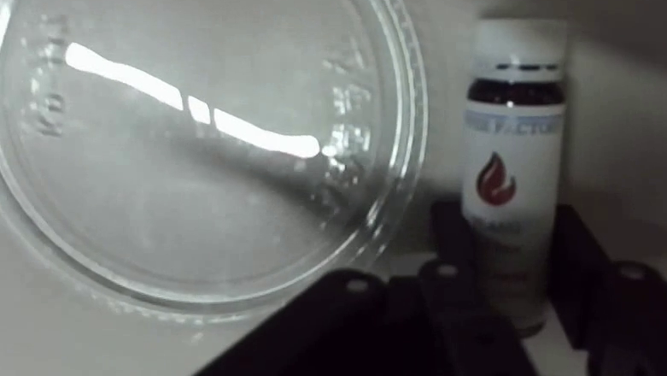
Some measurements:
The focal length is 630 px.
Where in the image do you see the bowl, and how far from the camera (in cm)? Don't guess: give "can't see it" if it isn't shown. (184, 223), 18 cm
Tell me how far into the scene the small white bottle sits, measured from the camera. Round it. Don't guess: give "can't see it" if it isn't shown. Depth: 15 cm.
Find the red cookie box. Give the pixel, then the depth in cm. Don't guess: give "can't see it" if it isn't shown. can't see it
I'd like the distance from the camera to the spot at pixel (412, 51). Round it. The depth is 16 cm.
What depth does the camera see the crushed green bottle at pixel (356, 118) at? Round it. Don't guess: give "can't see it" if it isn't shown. can't see it
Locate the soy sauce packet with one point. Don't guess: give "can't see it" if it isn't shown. can't see it
